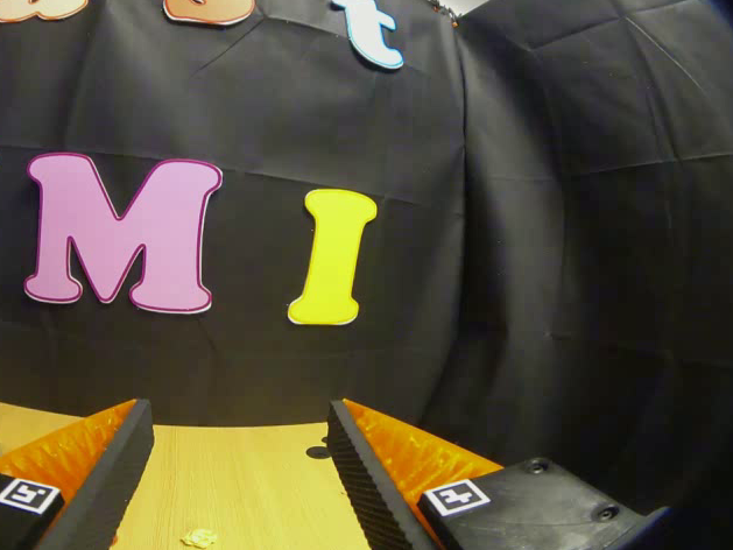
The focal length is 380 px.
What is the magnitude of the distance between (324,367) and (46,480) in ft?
2.580

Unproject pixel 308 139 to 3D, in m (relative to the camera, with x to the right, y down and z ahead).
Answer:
(-0.104, -0.311, 0.702)

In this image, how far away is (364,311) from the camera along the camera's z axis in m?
0.847

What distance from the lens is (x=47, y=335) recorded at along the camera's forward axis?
497 mm

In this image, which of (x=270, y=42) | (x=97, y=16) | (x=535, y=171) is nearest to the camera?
(x=97, y=16)

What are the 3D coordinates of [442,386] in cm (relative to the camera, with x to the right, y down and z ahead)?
(23.3, 34.6, 99.4)

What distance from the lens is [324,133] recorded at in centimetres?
72.1

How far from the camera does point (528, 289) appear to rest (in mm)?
850

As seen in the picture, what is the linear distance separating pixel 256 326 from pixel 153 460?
0.374m

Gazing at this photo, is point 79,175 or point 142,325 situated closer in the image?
point 79,175

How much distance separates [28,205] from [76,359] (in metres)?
0.358

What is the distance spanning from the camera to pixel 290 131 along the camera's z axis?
2.227 feet

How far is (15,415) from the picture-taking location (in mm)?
460

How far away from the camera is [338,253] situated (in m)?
0.778

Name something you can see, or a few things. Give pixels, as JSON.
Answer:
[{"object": "crumpled paper", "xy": [199, 537]}]

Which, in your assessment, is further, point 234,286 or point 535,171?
point 535,171

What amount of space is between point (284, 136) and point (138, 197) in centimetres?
31.7

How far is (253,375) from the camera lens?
29.08 inches
